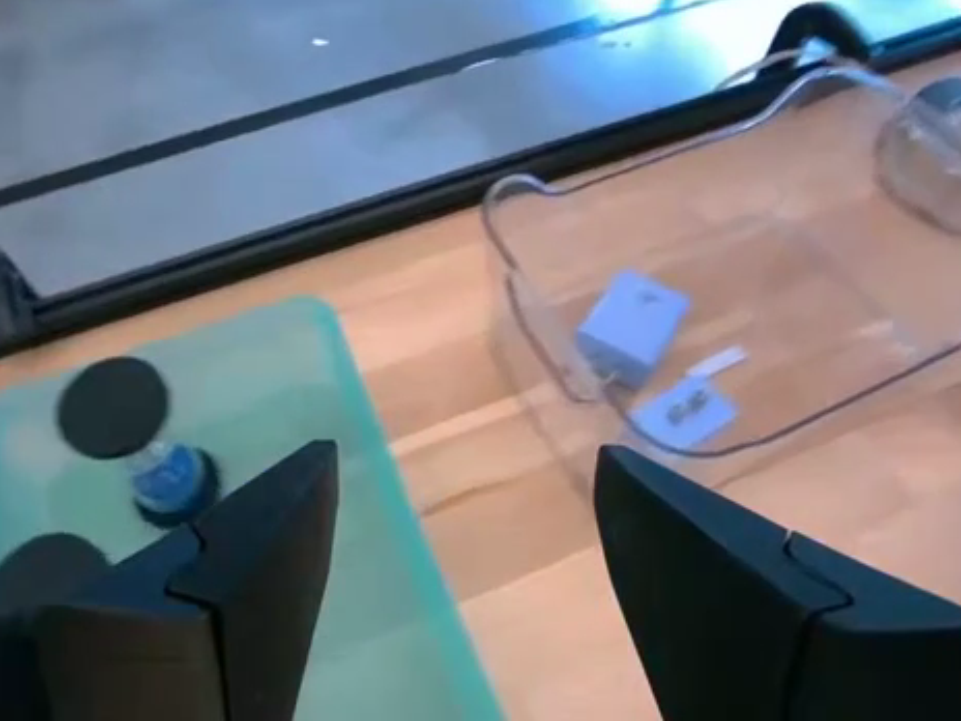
If the picture were mirrored vertically, on which side of the black round cap at (112,409) would the blue block at (628,330) show up, right or left? Answer: right
If we want the blue block at (628,330) and the black round cap at (112,409) less likely to touch, which way should the blue block at (628,330) be nudged sideways in the picture, left or right? Answer: right
